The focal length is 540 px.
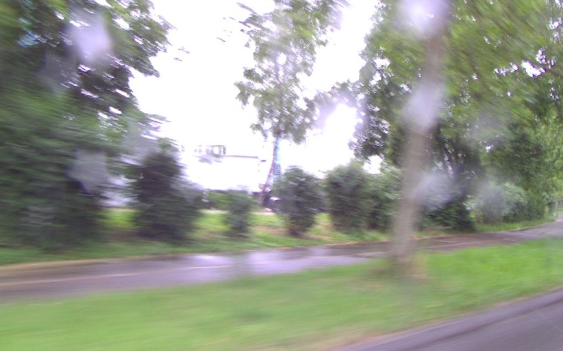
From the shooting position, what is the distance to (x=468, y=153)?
3069 centimetres

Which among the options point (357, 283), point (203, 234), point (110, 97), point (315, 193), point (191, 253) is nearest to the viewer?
point (357, 283)

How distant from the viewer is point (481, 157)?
26646 millimetres

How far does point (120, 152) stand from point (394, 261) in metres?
7.29

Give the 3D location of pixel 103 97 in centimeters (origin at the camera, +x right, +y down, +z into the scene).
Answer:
(-723, -303, 2151)

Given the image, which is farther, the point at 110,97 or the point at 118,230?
the point at 110,97

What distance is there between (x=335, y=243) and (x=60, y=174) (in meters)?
9.51

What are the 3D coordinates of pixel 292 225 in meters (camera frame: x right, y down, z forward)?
(0.36, 1.66, 18.59)

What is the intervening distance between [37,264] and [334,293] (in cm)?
618

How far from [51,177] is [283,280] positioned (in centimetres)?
555

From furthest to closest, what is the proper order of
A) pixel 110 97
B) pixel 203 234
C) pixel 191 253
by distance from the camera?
pixel 110 97, pixel 203 234, pixel 191 253

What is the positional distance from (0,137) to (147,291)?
5657 mm

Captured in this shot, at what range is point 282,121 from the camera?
33.4m

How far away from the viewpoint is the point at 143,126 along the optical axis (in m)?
14.4

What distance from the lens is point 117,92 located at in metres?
24.5

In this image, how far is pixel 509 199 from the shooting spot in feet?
112

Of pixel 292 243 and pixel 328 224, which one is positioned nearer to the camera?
pixel 292 243

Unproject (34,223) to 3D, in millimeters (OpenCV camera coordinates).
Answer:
(-5170, 970, 10917)

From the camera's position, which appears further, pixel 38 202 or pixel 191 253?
pixel 191 253

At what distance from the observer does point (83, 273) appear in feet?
31.8

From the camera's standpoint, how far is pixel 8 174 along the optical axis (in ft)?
35.8

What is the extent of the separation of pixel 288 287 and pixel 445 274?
12.8 feet

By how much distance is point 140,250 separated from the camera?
42.3 ft
